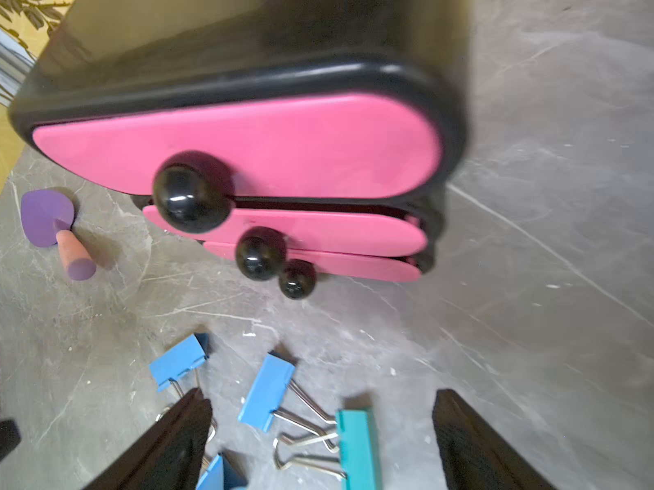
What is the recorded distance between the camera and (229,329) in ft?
0.82

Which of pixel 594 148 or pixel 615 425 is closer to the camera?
pixel 615 425

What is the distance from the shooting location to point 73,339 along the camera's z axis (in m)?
0.29

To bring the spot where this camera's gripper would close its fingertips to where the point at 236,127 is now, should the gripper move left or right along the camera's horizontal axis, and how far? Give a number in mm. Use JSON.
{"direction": "left", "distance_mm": 27}

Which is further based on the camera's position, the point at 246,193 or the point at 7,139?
the point at 7,139

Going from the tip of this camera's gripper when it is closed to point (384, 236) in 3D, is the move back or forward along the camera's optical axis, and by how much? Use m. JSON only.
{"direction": "forward", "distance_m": 0.049}

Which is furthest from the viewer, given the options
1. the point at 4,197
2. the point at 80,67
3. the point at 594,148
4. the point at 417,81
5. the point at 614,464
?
the point at 4,197

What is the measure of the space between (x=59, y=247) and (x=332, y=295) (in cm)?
33.4

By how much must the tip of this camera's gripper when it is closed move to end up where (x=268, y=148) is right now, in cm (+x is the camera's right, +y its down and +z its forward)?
(-1.7, -8.2, 0.0)

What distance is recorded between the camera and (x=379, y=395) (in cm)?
20.7

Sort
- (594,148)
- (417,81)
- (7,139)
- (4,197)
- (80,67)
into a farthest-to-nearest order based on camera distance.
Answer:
(7,139), (4,197), (594,148), (80,67), (417,81)

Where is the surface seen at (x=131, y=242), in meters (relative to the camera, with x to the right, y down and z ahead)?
(-0.231, -0.003, 0.317)

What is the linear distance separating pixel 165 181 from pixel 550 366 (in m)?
0.25

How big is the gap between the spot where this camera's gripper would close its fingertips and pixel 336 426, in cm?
12.4

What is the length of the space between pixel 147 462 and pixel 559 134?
325 mm

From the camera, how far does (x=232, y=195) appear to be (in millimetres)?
122

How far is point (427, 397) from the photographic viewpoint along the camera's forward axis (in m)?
0.20

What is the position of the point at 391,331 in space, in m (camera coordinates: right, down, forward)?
(0.050, 0.063, 0.219)

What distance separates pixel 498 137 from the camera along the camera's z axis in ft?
0.83

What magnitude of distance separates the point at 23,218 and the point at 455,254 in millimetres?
541

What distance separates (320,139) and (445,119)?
36 mm

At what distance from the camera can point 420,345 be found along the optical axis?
0.694ft

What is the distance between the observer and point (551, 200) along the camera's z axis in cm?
22.4

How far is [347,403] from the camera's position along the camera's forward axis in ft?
0.69

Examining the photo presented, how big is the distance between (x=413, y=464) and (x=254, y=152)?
210 mm

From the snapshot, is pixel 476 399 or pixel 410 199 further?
pixel 476 399

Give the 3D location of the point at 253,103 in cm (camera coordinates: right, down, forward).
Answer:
(-2.2, -3.9, 8.1)
